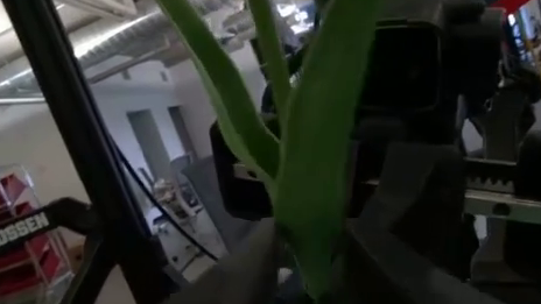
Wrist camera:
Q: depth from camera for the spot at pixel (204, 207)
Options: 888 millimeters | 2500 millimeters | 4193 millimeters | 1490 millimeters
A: 1490 millimeters
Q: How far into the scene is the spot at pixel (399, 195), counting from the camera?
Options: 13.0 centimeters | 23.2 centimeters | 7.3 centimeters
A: 13.0 centimeters
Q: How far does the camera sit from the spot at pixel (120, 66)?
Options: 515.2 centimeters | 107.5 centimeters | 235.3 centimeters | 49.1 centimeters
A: 515.2 centimeters
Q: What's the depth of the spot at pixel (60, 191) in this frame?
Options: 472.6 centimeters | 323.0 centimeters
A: 472.6 centimeters
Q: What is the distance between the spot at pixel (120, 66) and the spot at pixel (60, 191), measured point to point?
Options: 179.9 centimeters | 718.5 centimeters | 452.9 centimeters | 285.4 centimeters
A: 179.9 centimeters
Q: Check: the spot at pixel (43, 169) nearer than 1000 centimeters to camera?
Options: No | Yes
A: Yes
